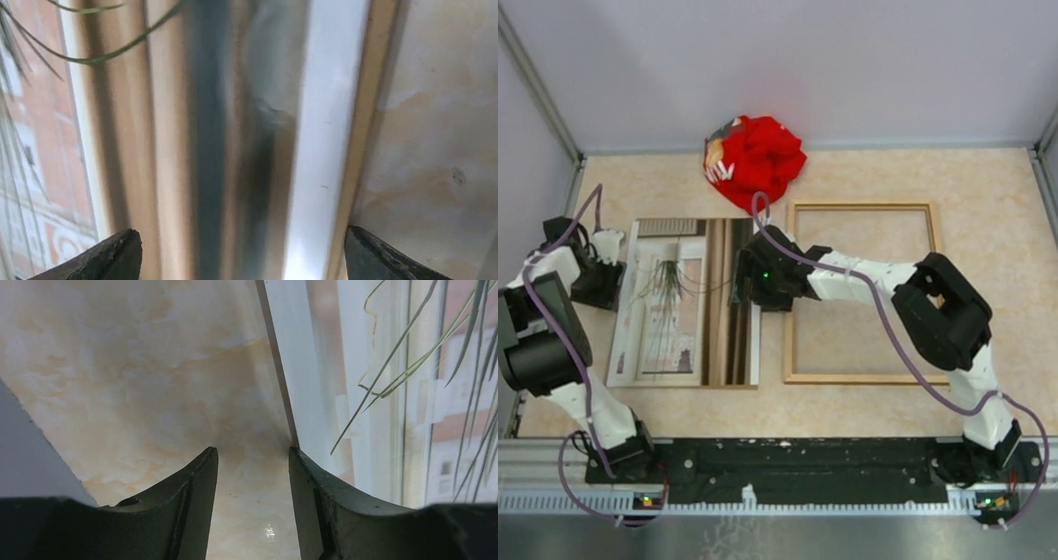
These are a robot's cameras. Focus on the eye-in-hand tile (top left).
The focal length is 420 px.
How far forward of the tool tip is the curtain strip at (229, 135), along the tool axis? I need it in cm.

3.2 centimetres.

